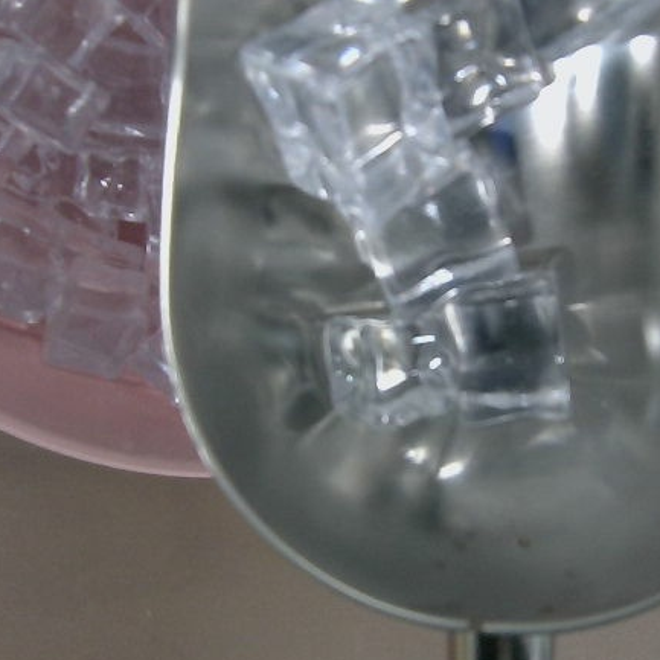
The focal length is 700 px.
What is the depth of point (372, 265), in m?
0.123
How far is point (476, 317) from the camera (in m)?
0.116
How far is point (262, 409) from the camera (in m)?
0.107
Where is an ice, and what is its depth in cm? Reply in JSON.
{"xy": [96, 319], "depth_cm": 18.8}
